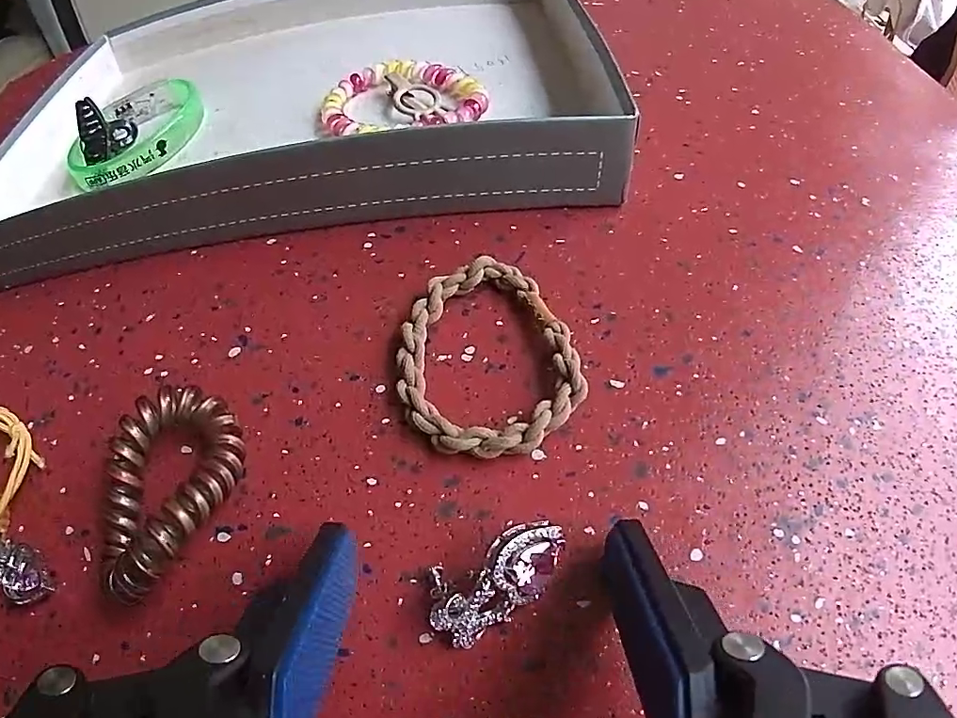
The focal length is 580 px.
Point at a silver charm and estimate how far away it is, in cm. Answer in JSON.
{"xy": [517, 570], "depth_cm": 11.3}
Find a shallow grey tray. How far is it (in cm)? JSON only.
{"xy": [260, 52], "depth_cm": 27.7}
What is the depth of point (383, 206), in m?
0.18
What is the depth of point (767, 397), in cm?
14.6
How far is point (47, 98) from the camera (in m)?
0.23
